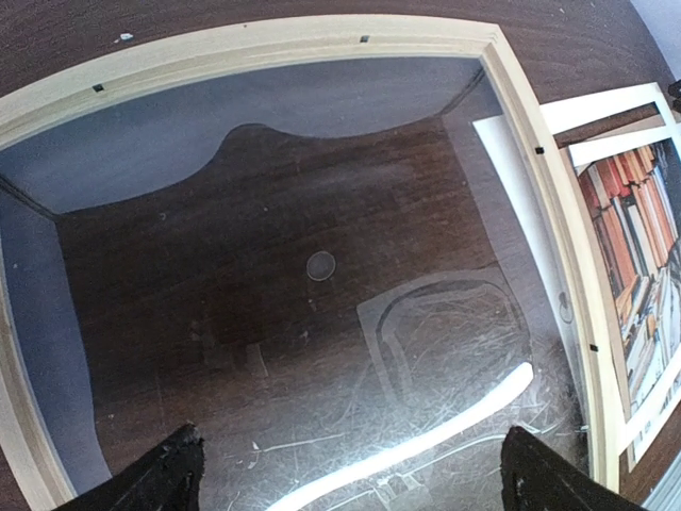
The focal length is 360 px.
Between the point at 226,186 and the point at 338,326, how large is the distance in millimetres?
87

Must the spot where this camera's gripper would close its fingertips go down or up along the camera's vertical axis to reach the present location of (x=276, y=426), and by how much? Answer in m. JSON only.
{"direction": "down", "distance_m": 0.023}

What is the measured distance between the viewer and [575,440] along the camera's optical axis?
0.208 metres

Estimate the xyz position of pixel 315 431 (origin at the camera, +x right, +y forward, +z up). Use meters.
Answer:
(-0.017, 0.161, -0.080)

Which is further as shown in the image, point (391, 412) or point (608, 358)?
point (608, 358)

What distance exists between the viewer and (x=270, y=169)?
17.0 cm

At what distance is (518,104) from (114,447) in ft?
1.001

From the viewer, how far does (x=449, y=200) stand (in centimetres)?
19.7

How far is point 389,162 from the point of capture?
0.189 meters

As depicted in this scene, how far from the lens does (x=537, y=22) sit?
0.843 feet

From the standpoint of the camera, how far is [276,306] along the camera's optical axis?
0.164 meters

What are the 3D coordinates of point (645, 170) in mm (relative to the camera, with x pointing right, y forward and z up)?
(306, 276, 99)

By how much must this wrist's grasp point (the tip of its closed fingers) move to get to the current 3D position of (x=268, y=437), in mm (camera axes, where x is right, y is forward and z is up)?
(-40, 62, -28)

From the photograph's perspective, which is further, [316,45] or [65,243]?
[316,45]

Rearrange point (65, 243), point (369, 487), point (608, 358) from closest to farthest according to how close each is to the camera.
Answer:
point (65, 243)
point (369, 487)
point (608, 358)

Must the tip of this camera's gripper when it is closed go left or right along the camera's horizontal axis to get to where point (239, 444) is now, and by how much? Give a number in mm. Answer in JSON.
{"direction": "left", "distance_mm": 53}

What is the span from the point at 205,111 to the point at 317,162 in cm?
6.5

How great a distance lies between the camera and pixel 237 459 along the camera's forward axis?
0.489ft

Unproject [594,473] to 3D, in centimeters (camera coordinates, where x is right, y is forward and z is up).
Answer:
(18.2, 19.3, -15.4)

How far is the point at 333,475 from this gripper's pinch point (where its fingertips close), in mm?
86

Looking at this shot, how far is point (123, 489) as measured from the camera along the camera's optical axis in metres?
0.056

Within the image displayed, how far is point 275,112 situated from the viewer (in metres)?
0.174

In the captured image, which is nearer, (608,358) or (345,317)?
(345,317)

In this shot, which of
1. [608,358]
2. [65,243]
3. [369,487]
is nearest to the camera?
[65,243]

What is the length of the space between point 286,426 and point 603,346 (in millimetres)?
204

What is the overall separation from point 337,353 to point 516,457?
0.333ft

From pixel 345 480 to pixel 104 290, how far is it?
15.1cm
